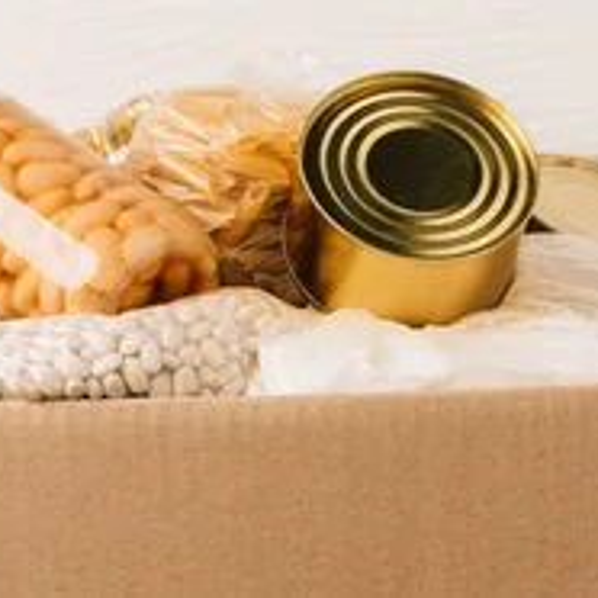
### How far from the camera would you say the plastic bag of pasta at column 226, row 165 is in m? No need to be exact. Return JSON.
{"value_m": 1.07}

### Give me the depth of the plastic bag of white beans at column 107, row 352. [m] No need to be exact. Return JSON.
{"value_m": 0.95}

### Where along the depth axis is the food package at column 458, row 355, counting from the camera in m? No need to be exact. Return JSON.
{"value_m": 0.98}

